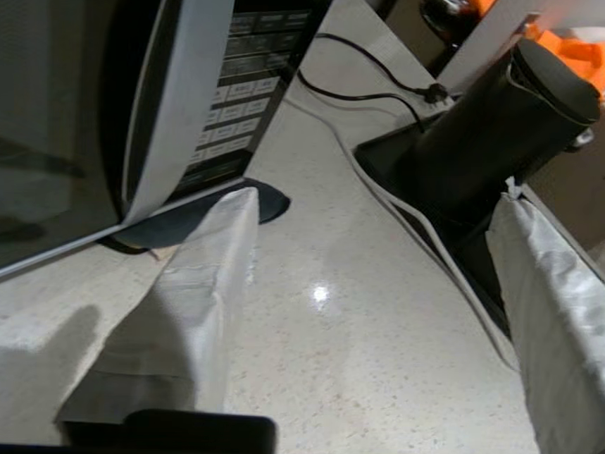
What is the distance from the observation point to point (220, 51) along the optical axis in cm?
22.4

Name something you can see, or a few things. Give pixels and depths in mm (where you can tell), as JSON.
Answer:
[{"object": "dark cylindrical vessel", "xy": [498, 131], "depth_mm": 459}, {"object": "button panel", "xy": [237, 82], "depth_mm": 290}, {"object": "curved silver handle", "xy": [175, 94], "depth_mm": 225}, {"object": "trailing black cable", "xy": [359, 98]}]

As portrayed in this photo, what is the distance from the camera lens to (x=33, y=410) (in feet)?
0.938

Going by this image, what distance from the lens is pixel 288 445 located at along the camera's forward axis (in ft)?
1.085

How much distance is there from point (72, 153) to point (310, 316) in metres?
0.238

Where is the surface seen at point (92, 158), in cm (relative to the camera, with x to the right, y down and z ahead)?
(-11.3, -3.7, 25.1)

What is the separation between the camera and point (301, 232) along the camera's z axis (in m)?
0.455

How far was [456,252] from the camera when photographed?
516mm

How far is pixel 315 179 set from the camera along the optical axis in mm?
506

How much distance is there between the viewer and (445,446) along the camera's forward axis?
39.3cm

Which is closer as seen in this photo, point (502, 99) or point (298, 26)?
point (298, 26)

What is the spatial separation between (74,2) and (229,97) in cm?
12.9

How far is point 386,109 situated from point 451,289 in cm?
28.4

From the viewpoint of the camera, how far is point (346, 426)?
14.10 inches

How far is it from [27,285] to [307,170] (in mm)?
290

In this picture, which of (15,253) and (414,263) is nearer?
(15,253)

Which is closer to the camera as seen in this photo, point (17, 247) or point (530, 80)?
point (17, 247)

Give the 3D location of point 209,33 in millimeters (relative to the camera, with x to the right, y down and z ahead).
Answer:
(-42, -89, 210)
